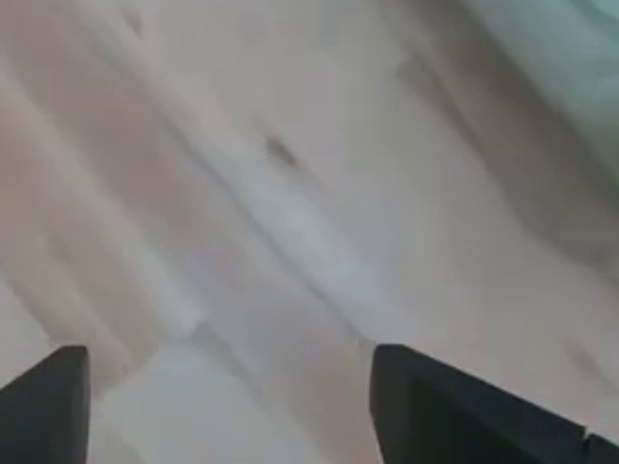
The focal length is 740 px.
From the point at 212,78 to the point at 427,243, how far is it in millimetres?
95

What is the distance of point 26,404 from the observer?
7.7cm

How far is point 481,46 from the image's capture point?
0.947ft

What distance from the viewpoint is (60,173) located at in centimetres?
24.4

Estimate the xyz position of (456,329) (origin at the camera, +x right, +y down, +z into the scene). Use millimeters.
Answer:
(46, 32, 252)

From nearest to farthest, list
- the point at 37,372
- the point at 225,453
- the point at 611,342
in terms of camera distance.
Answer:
1. the point at 37,372
2. the point at 225,453
3. the point at 611,342

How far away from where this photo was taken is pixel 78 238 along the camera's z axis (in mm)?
238

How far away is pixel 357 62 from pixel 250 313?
10.3cm

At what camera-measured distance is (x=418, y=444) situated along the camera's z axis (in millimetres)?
96

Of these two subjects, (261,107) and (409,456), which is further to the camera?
(261,107)

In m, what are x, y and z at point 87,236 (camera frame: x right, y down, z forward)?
(-0.074, 0.001, 0.239)

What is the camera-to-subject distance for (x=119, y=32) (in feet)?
0.88

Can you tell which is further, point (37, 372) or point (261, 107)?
point (261, 107)

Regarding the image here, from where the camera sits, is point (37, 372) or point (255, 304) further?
point (255, 304)

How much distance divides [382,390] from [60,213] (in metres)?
0.16

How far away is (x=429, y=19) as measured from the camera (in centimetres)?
29.0

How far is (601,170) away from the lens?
27.9 cm

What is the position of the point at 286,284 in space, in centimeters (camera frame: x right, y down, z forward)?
(-0.8, 1.7, 24.6)

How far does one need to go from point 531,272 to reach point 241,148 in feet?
0.35

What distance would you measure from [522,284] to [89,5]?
0.18 metres

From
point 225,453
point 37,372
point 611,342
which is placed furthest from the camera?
point 611,342

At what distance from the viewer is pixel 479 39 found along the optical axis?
28.9cm
